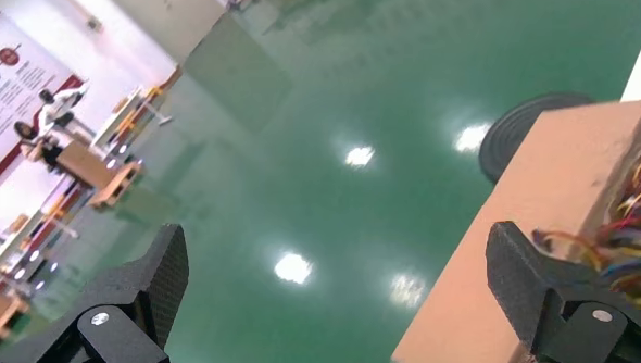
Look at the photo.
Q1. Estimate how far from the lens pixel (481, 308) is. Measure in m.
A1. 0.488 m

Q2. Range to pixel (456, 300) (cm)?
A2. 51.7 cm

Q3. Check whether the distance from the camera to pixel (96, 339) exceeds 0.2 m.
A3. Nope

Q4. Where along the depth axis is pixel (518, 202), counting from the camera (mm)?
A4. 554 mm

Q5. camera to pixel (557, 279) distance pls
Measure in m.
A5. 0.120 m

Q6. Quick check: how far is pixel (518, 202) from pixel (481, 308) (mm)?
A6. 140 mm

